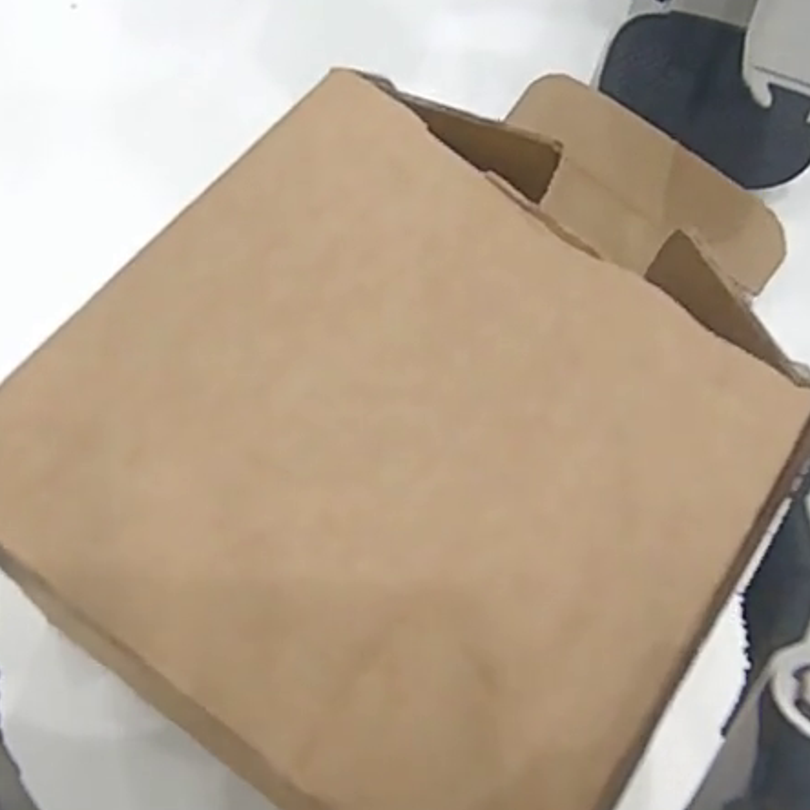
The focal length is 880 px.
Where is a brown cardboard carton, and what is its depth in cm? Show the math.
Location: (407, 469)
Endpoints: (171, 225), (695, 647)
Size in the image = √((695 - 171)² + (647 - 225)²) = 673 px
Actual size ≈ 8.0 cm
Distance from the camera = focal length · actual size / size in the image = 880 · 8.0 / 673 = 10.5 cm
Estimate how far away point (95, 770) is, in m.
0.154
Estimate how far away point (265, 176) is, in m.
0.116
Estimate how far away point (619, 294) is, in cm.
11.2
